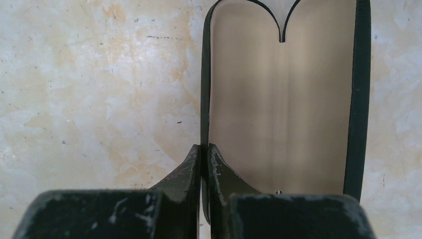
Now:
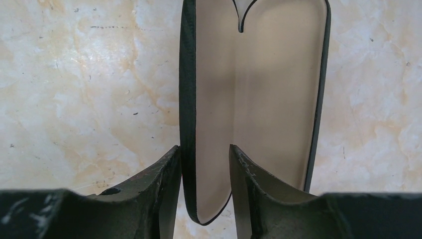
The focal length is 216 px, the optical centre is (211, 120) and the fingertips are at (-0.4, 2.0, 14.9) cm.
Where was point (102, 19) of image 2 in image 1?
[158, 30]
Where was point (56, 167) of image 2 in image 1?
[100, 166]
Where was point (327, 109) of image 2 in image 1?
[371, 134]
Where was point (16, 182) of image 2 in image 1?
[63, 176]
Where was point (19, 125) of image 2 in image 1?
[72, 124]
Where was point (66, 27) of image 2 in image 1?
[125, 35]
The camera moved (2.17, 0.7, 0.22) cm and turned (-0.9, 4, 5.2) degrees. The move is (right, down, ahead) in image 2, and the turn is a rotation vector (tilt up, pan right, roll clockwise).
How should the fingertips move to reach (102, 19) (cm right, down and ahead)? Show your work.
Match in image 1: (158, 30)
Lens distortion: small
Corrected for the turn = (158, 30) rotated by (0.9, -4, -5.2) degrees = (133, 30)
Shift in x = 133 - 102 = 31 px
Pixels from centre = 133 - 211 = -78 px
Depth = (focal length * move right - pixels from centre * move ahead) / shift = (216 * 2.17 - (-78) * 0.22) / 31 = (468.72 - (-17.16)) / 31 = 485.88 / 31 = 15.7 cm
Right of the camera: about -8.0 cm
Down from the camera: about -7.5 cm
Offset = (right, down, depth) - fingertips = (-8.0, -7.5, 15.7) - (-0.4, 2.0, 14.9) = (-7.6, -9.5, 0.8) cm
Is that point where the fingertips would close? no
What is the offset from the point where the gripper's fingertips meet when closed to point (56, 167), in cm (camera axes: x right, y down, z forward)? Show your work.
Match in image 1: (100, 166)
Lens distortion: small
Corrected for the turn = (100, 166) rotated by (0.9, -4, -5.2) degrees = (85, 175)
Shift in x = 85 - 56 = 29 px
Pixels from centre = 85 - 211 = -126 px
Depth = (focal length * move right - pixels from centre * move ahead) / shift = (216 * 2.17 - (-126) * 0.22) / 29 = (468.72 - (-27.72)) / 29 = 496.44 / 29 = 17.1 cm
Right of the camera = (x - centre x) * depth / focal length = (56 - 211) * 17.1 / 216 = -12.3 cm
Down from the camera = (y - centre y) * depth / focal length = (167 - 120) * 17.1 / 216 = 3.7 cm
Offset = (right, down, depth) - fingertips = (-12.3, 3.7, 17.1) - (-0.4, 2.0, 14.9) = (-11.9, 1.7, 2.2) cm
Is that point where the fingertips would close? no
